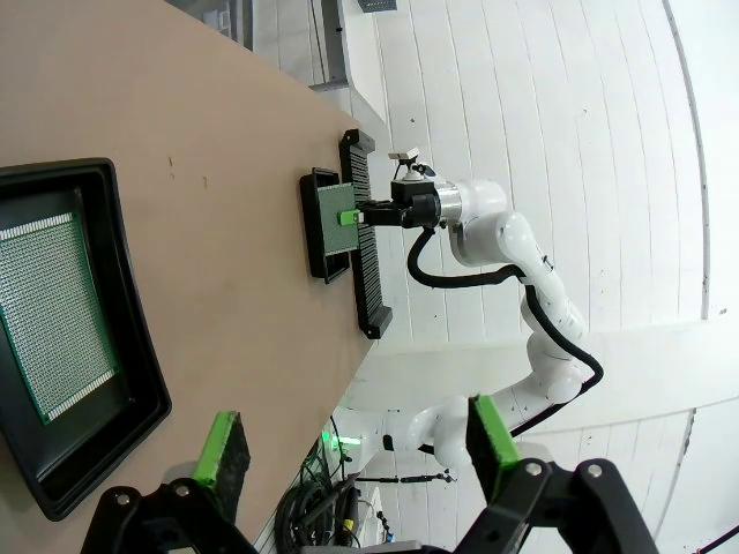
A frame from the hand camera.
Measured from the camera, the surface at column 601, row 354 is 192.4 centimetres away.
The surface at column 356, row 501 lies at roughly 115.2 centimetres from the camera.
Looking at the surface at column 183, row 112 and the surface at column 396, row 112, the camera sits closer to the surface at column 183, row 112.
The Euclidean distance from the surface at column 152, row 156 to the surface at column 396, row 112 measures 186.1 centimetres.
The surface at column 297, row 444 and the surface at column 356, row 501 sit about 73.7 centimetres from each other.
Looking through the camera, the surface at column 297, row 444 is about 56.2 centimetres away.
